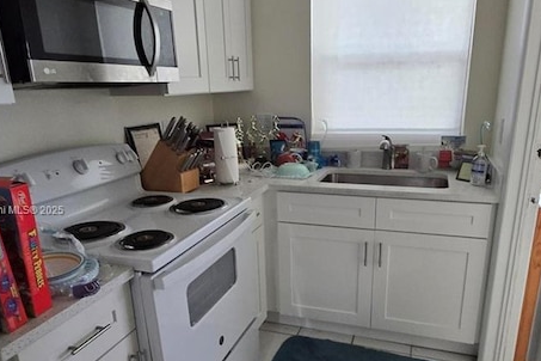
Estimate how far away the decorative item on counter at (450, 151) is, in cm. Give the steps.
Endpoints: (451, 135), (451, 169)
True size ~ 21.3 cm
Size in the image = 169 - 135 = 34 px
Focal length ~ 400 px
Distance = focal length * true size / size in the image = 400 * 21.3 / 34 = 250.6 cm
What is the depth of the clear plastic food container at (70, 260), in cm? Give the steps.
Endpoints: (67, 232), (67, 297)
True size ~ 19.0 cm
Size in the image = 297 - 232 = 65 px
Distance = focal length * true size / size in the image = 400 * 19.0 / 65 = 116.9 cm
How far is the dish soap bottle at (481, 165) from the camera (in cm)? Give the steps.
Endpoints: (482, 144), (479, 186)
True size ~ 23.0 cm
Size in the image = sqrt((482 - 479)**2 + (186 - 144)**2) = 42 px
Distance = focal length * true size / size in the image = 400 * 23.0 / 42 = 219.0 cm
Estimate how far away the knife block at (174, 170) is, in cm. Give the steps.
Endpoints: (140, 172), (200, 172)
True size ~ 29.6 cm
Size in the image = 200 - 140 = 60 px
Distance = focal length * true size / size in the image = 400 * 29.6 / 60 = 197.3 cm
